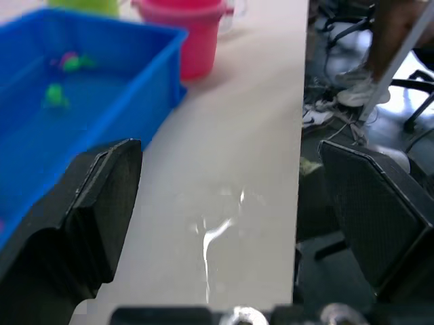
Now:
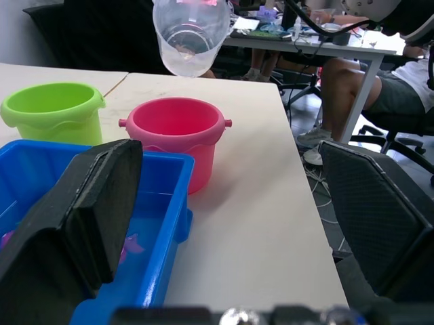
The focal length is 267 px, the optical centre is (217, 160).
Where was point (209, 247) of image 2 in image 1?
[196, 114]
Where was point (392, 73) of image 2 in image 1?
out of view
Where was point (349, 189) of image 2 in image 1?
on the gripper
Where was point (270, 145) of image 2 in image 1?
[280, 50]
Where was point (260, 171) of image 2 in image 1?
[261, 69]
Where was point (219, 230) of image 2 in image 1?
[209, 105]
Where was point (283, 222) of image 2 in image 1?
[268, 108]
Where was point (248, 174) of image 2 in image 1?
[249, 69]
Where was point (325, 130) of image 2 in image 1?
[366, 70]
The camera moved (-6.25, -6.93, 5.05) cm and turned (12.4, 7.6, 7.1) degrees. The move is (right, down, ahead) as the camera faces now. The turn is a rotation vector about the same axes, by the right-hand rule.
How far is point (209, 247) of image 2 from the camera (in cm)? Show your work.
Same point in image 1: (196, 114)
Lens distortion: small
Without the rotation = (196, 114) rotated by (-12.4, -7.6, -7.1) degrees = (158, 177)
Disparity in y = 177 − 247 = -70 px
Pixels from centre = 177 − 160 = 17 px
Depth = (focal length × move down − pixels from centre × move ahead) ÷ disparity = (267 × (-6.93) − 17 × 5.05) ÷ (-70) = (-1850.31 − 85.85) ÷ (-70) = -1936.16 ÷ (-70) = 27.7 cm
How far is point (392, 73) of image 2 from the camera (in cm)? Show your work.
Same point in image 1: out of view, so can't triangulate
Estimated depth ≈ 128.3 cm
